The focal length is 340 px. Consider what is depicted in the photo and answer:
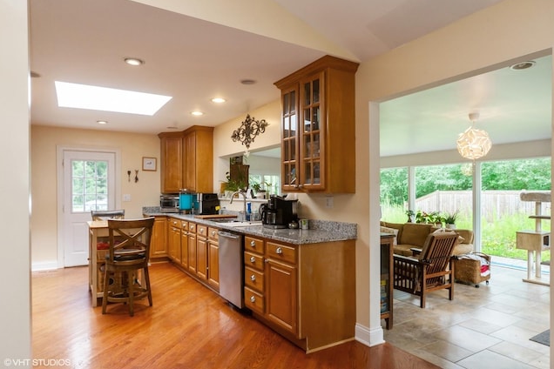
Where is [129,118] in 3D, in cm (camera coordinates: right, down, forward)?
(-222, -99, 507)

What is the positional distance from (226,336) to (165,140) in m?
4.25

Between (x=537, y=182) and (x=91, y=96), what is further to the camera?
(x=537, y=182)

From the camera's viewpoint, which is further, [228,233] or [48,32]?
[228,233]

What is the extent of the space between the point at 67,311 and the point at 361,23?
3.92m

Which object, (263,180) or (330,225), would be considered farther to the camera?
(263,180)

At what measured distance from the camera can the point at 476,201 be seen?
6.70m

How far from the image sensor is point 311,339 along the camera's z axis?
8.78 ft

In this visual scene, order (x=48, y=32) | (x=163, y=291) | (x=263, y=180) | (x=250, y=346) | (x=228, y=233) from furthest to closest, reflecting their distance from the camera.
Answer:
(x=263, y=180) → (x=163, y=291) → (x=228, y=233) → (x=250, y=346) → (x=48, y=32)

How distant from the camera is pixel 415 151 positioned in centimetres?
775

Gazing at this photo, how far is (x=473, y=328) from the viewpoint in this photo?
3134mm

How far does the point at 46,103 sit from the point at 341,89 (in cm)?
362

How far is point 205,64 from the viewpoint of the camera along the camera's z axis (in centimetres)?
294

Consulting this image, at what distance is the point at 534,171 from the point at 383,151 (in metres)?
2.90

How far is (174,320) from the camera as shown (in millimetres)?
3304

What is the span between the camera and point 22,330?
133cm

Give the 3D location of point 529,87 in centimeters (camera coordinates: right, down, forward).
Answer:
(253, -97, 337)

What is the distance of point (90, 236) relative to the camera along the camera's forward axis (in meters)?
4.10

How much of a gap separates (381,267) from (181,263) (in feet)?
10.3

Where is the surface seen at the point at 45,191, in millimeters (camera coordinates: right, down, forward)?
(-3792, 107, 5534)

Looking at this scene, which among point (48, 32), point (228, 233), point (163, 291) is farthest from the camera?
point (163, 291)

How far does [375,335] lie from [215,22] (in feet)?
8.92

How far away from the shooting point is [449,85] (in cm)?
335
